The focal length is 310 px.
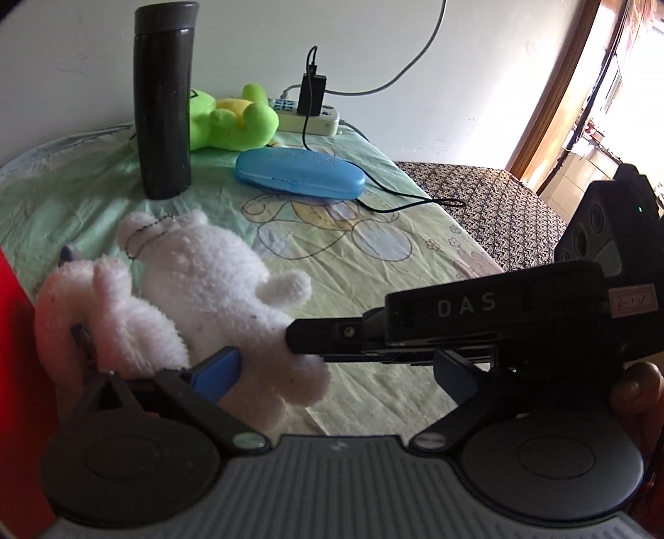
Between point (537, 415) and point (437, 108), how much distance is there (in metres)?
0.873

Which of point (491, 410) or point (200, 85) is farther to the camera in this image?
point (200, 85)

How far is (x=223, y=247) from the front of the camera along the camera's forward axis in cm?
15.7

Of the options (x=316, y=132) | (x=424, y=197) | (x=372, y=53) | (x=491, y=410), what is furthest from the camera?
(x=372, y=53)

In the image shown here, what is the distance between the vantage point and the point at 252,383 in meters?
0.141

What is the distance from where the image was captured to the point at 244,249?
0.167 meters

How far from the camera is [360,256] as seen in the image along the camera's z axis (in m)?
0.297

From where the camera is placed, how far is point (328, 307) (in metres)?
0.246

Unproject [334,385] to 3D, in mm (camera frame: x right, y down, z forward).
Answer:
(-5, 74, 199)

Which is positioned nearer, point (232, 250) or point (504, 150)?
point (232, 250)

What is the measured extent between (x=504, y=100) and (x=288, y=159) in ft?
3.041

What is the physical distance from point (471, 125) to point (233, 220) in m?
0.885

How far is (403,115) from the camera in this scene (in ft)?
2.337

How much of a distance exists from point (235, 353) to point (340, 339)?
0.048 meters

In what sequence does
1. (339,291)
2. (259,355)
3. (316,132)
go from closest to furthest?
1. (259,355)
2. (339,291)
3. (316,132)

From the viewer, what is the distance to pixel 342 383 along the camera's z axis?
0.201 m

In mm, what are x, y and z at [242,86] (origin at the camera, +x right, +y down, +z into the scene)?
(-184, -347, 469)

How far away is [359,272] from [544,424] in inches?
8.98

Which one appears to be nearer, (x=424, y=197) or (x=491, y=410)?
(x=491, y=410)

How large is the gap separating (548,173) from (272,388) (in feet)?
5.368

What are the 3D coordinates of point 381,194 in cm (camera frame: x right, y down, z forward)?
(5.1, -10.6, 39.1)

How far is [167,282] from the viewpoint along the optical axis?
0.141 m

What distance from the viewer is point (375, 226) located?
33.8 cm
